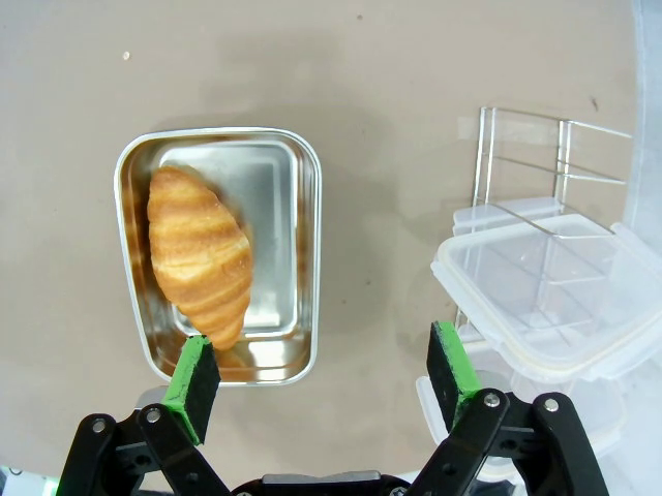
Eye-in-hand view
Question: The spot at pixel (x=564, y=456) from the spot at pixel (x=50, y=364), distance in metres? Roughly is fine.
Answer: 0.41

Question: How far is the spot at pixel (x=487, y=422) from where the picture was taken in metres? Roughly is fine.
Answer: 0.08

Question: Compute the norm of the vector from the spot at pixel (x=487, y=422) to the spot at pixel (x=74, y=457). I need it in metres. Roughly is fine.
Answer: 0.11

